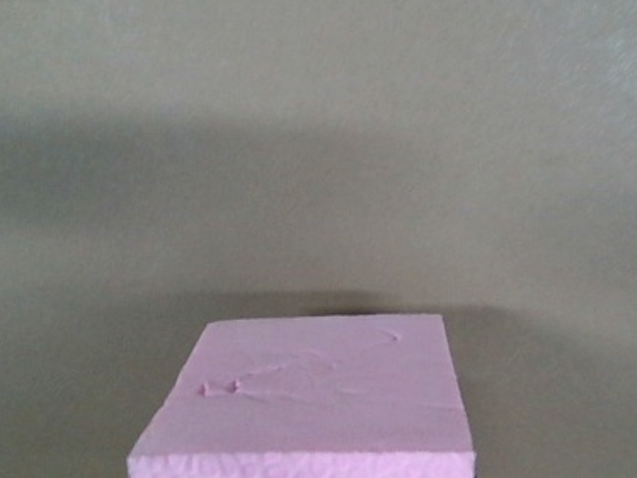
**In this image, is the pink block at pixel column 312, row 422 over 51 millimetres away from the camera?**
Yes

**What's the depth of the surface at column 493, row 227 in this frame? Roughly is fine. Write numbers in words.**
One hundred ninety-five millimetres

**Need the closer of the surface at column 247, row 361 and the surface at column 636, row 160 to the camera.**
The surface at column 247, row 361

